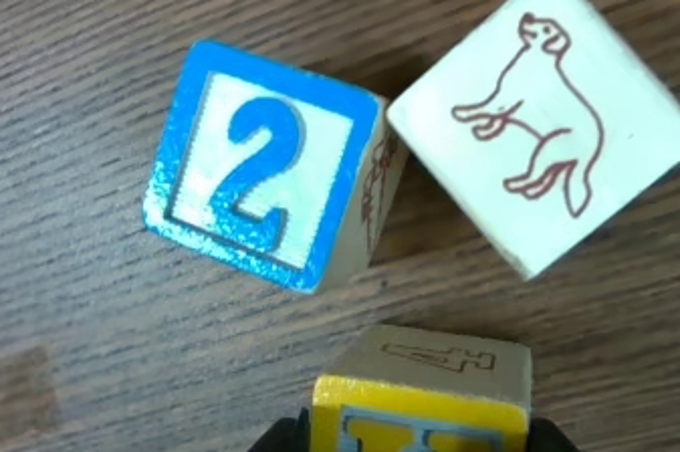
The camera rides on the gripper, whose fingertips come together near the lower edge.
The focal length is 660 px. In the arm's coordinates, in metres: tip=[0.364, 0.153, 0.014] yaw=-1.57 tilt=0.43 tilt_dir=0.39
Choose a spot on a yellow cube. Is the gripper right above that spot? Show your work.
Yellow cube: at (418, 422)
Going straight down, the gripper lands at: (413, 450)
Gap right in the image: about 0.002 m
Gap up in the image: about 0.007 m
Image right, in the arm's axes = (cos(yaw), sin(yaw)) = (cos(-1.57), sin(-1.57)) = (0.001, -1.000)
Image up, in the arm's axes = (-sin(yaw), cos(yaw)) = (1.000, 0.001)
Move = gap right * image right + gap up * image up = 0.002 * (0.001, -1.000) + 0.007 * (1.000, 0.001) = (0.007, -0.002) m
New position = tip + move = (0.364, 0.153) + (0.007, -0.002) = (0.371, 0.151) m
Length of the move = sqrt(0.007^2 + (-0.002)^2) = 0.007 m
Lined up (within 0.02 m)? 0.007 < 0.02, so yes
